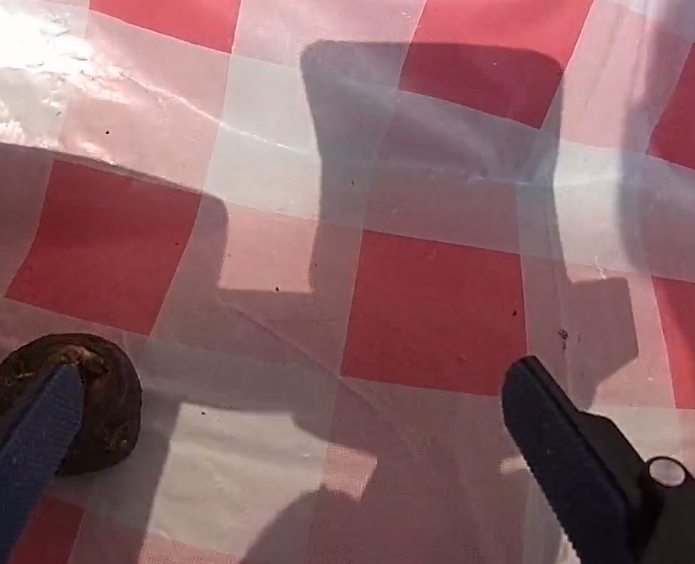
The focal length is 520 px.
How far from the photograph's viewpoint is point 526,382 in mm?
104

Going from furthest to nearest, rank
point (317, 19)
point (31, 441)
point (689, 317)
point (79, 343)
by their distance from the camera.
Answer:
point (689, 317) → point (317, 19) → point (79, 343) → point (31, 441)

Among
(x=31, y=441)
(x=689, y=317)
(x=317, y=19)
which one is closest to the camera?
(x=31, y=441)

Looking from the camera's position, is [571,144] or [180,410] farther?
[571,144]

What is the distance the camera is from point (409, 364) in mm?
151

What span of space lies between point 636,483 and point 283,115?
5.89 inches

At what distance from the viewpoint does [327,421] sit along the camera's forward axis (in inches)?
5.44

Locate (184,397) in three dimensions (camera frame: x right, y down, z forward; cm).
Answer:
(-4.5, 3.3, 13.8)

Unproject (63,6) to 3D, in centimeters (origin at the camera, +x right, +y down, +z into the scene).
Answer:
(-9.5, -9.1, 13.8)

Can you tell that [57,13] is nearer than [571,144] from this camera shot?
Yes

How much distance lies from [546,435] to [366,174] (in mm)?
117

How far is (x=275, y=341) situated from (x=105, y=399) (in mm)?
53

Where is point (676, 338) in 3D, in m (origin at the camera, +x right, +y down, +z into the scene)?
(0.120, 0.024, 0.162)

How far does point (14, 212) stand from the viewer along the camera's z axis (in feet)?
0.519

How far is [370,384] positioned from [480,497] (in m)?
0.045

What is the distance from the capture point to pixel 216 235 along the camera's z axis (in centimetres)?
17.1

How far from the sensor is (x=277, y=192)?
7.07 inches

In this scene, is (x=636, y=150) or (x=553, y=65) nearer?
(x=553, y=65)

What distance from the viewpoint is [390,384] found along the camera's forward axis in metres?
0.146

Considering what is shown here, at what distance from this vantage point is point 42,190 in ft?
0.527

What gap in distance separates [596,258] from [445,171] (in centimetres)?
6.6

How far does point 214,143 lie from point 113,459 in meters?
0.109

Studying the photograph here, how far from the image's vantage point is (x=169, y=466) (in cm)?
12.5
